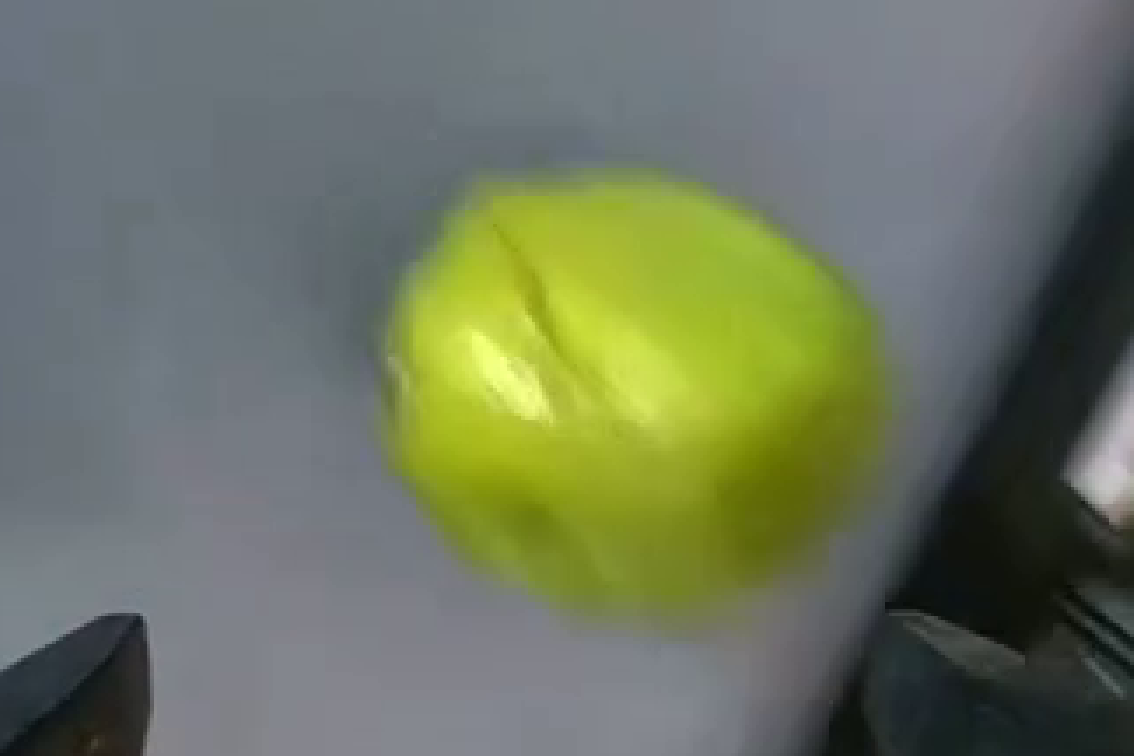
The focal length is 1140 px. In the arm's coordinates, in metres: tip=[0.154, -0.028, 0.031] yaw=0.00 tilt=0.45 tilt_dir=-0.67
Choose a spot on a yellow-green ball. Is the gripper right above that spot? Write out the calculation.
Yellow-green ball: at (631, 386)
Going straight down, the gripper lands at: (448, 531)
Gap right in the image ≈ 0.016 m
Gap up in the image ≈ 0.020 m
Image right, in the arm's axes = (cos(yaw), sin(yaw)) = (cos(0.00), sin(0.00)) = (1.000, 0.000)
Image up, in the arm's axes = (-sin(yaw), cos(yaw)) = (0.000, 1.000)
Move = gap right × image right + gap up × image up = 0.016 × (1.000, 0.000) + 0.020 × (0.000, 1.000) = (0.016, 0.020) m
New position = tip + move = (0.154, -0.028) + (0.016, 0.020) = (0.170, -0.008) m
Distance to move = √(0.016² + 0.020²) = 0.026 m
Lined up (within 0.02 m)? 0.026 ≥ 0.02, so no
